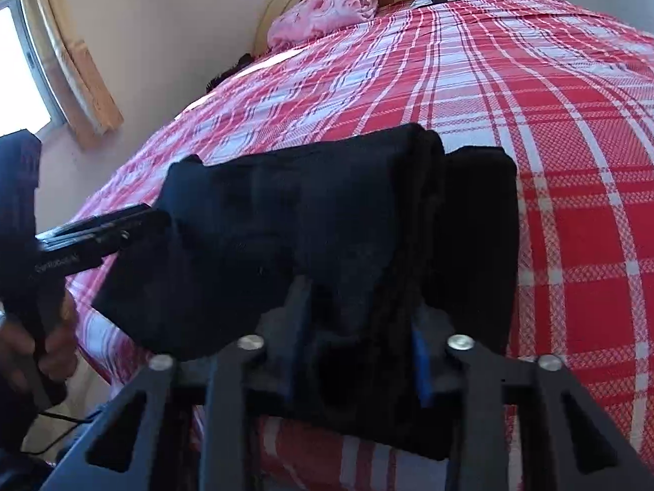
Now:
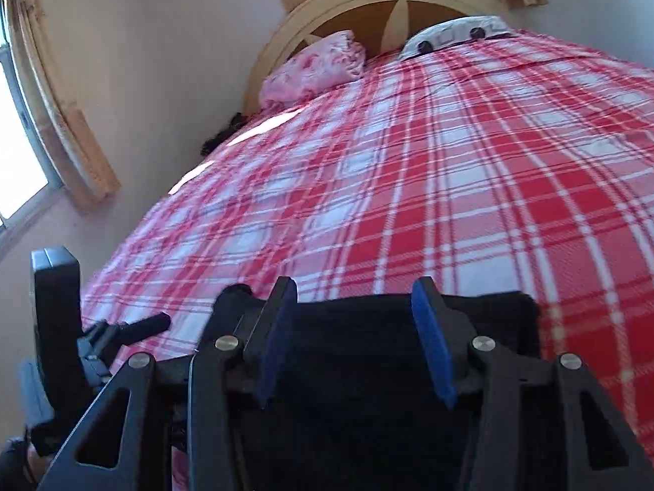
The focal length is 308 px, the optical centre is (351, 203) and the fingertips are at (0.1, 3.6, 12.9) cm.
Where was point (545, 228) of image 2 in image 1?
[531, 110]
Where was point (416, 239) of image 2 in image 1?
[393, 119]
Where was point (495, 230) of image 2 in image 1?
[477, 110]
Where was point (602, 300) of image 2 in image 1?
[595, 178]
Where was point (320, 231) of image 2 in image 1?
[301, 126]
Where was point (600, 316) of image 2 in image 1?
[594, 194]
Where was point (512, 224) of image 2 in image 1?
[496, 106]
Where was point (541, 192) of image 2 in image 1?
[531, 87]
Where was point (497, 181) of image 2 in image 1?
[486, 81]
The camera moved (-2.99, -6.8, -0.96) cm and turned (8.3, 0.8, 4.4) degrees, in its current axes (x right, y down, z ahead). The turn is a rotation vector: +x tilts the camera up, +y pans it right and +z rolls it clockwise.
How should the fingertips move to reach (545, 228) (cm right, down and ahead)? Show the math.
In image 1: (531, 110)
Lens distortion: too large to triangulate
Estimated depth ≈ 20.5 cm
Right of the camera ≈ 15.1 cm
Down from the camera ≈ 2.0 cm
Offset = (right, down, depth) - fingertips = (15.1, 2.0, 20.5) - (0.1, 3.6, 12.9) = (15.0, -1.6, 7.6) cm
Would closing now pinch that exact spot? no
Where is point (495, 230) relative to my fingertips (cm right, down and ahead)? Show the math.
In image 1: (477, 110)
Lens distortion: too large to triangulate
Estimated depth ≈ 23.0 cm
Right of the camera ≈ 11.7 cm
Down from the camera ≈ 2.2 cm
Offset = (right, down, depth) - fingertips = (11.7, 2.2, 23.0) - (0.1, 3.6, 12.9) = (11.6, -1.4, 10.1) cm
Would closing now pinch that exact spot? no
